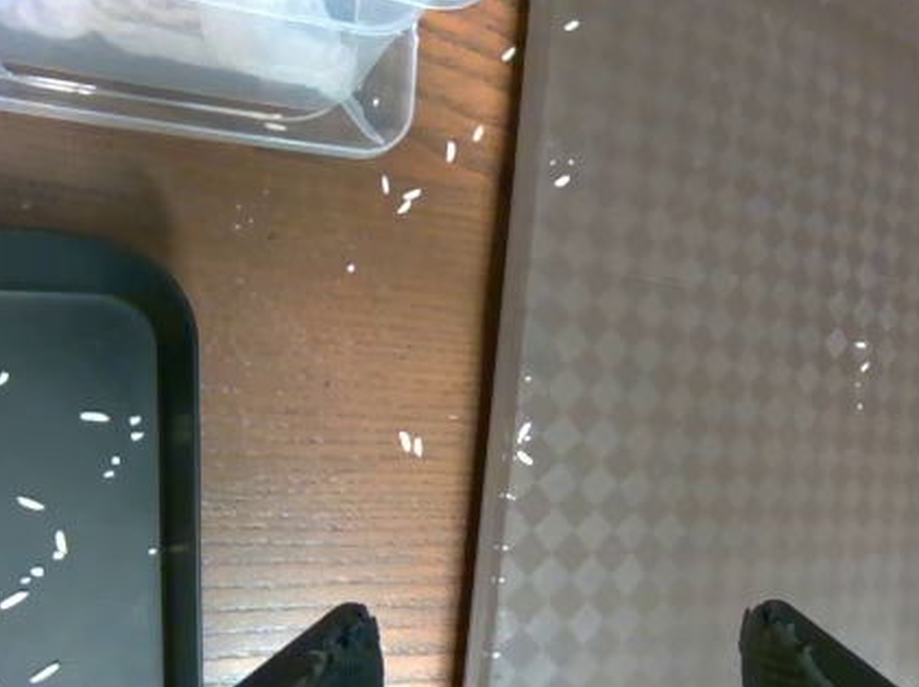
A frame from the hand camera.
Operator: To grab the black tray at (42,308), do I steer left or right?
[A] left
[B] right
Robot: A
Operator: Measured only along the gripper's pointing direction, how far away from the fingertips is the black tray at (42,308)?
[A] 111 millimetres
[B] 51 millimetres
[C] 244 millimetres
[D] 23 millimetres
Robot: A
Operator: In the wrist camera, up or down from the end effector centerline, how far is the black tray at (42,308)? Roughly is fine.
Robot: 7 millimetres up
